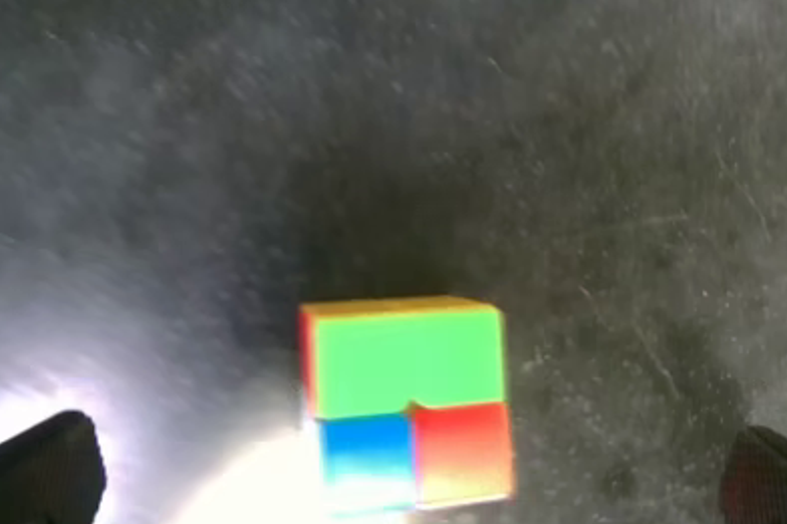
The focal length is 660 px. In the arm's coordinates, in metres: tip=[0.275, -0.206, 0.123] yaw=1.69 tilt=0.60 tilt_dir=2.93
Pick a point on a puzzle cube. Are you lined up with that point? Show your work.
Puzzle cube: at (404, 356)
Going straight down, the gripper lands at: (355, 367)
Error right in the image ≈ 0.013 m
Error up in the image ≈ 0.004 m
Image right, in the arm's axes = (cos(yaw), sin(yaw)) = (cos(1.69), sin(1.69)) = (-0.119, 0.993)
Image up, in the arm's axes = (-sin(yaw), cos(yaw)) = (-0.993, -0.119)
Move = error right × image right + error up × image up = 0.013 × (-0.119, 0.993) + 0.004 × (-0.993, -0.119) = (-0.006, 0.012) m
New position = tip + move = (0.275, -0.206) + (-0.006, 0.012) = (0.269, -0.194) m
Distance to move = √((-0.006)² + 0.012²) = 0.013 m
Lined up (within 0.02 m)? 0.013 < 0.02, so yes
